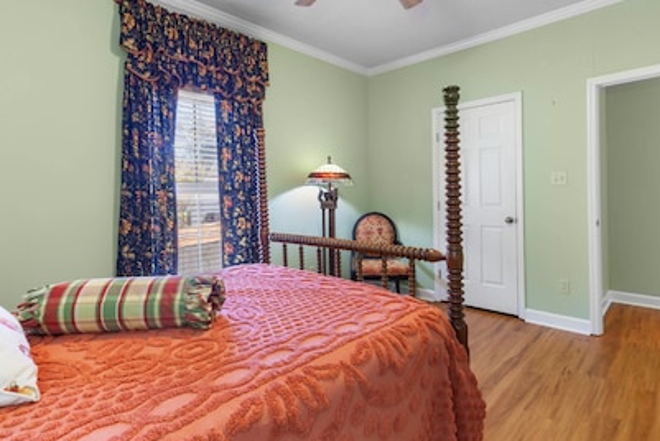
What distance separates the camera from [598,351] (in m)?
2.67

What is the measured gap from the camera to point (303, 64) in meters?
3.61

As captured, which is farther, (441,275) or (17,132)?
(441,275)

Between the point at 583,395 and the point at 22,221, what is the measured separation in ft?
10.6

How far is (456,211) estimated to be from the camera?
1.64m

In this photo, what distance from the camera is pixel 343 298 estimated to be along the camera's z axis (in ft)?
5.14

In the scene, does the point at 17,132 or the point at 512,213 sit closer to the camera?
the point at 17,132

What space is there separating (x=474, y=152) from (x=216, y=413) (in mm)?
3275

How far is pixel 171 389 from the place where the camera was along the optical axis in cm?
97

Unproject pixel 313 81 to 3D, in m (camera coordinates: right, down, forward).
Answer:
(-0.14, -1.36, 3.71)

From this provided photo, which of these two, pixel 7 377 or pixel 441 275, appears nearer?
pixel 7 377

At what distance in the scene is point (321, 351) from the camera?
1.12 metres

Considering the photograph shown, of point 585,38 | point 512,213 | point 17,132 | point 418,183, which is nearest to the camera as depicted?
point 17,132

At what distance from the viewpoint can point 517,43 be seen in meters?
3.11

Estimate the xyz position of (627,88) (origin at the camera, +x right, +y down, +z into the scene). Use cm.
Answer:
(283, -126, 342)

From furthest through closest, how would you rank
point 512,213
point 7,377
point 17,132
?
point 512,213 > point 17,132 > point 7,377

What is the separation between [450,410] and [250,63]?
9.12 feet

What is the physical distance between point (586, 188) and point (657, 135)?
4.25ft

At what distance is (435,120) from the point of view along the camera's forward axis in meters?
3.77

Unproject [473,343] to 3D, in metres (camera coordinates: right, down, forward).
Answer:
(1.09, 0.90, 2.93)

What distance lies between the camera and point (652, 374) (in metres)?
2.31

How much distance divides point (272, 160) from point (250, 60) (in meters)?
0.84

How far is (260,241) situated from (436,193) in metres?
1.80
